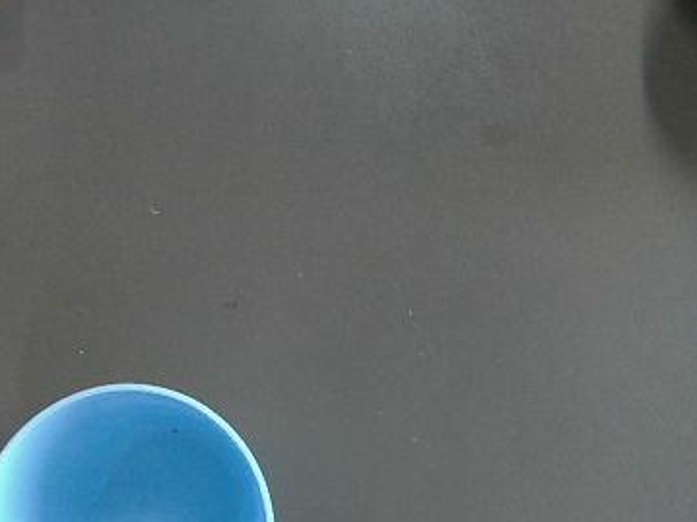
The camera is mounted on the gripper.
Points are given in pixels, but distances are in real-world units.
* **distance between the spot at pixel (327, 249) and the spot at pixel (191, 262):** 4.9 centimetres
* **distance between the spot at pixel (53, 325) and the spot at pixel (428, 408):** 13.5 centimetres
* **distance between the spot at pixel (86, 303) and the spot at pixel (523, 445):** 16.0 centimetres
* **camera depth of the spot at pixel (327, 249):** 32.1 centimetres
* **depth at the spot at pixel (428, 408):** 31.3 centimetres
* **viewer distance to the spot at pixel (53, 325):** 31.1 centimetres
